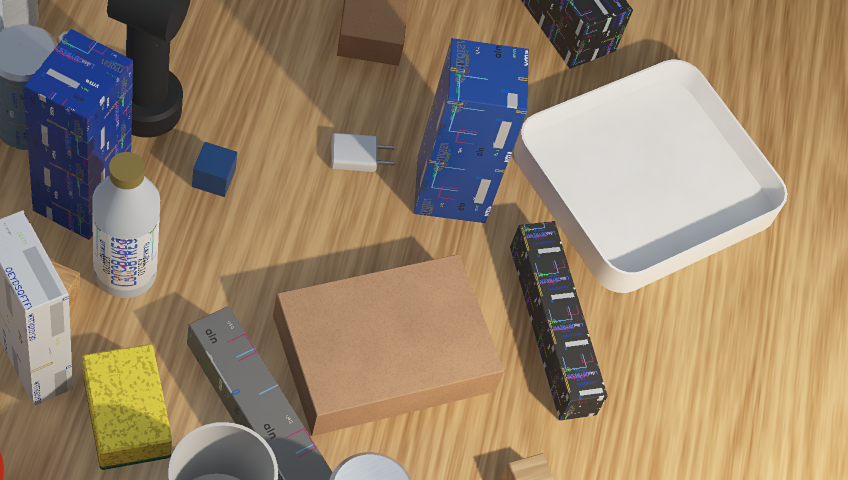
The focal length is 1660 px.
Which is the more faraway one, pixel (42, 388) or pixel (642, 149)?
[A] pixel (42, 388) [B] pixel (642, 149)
[B]
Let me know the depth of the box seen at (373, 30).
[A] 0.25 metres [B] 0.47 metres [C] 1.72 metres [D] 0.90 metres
[C]
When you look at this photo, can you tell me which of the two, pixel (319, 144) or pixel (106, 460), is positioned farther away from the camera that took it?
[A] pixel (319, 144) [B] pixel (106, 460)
[A]
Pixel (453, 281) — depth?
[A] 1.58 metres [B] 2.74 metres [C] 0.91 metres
[A]
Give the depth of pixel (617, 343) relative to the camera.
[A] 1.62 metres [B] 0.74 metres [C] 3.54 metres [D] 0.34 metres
[A]
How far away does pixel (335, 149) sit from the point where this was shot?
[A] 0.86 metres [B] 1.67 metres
[B]
